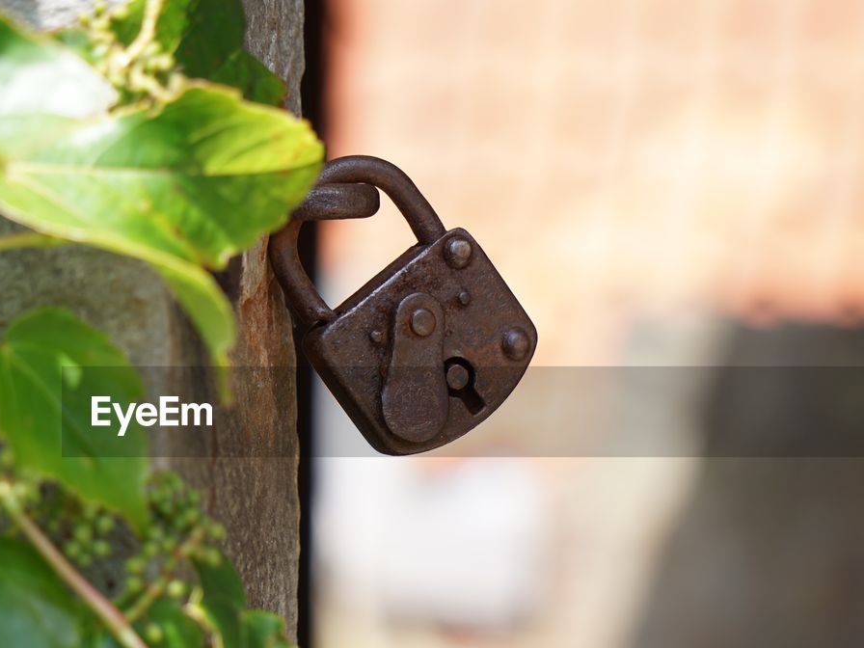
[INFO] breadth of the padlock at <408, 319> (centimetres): 7
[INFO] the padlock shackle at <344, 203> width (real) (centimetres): 5
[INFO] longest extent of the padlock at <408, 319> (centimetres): 10
